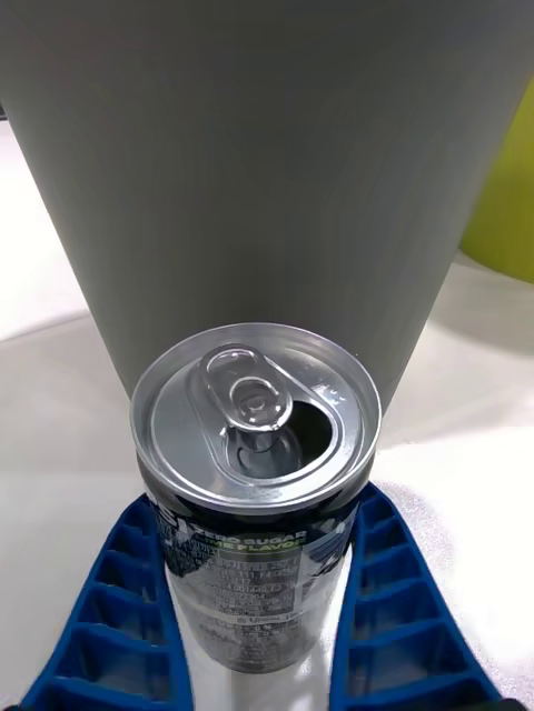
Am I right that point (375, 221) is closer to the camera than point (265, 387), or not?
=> Nope.
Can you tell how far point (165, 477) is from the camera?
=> 8.4 cm.
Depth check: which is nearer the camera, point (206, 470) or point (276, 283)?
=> Point (206, 470).
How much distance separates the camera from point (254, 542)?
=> 8.5 cm.
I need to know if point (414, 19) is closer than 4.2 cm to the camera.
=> Nope.
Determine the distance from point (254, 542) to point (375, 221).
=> 8.8 cm.
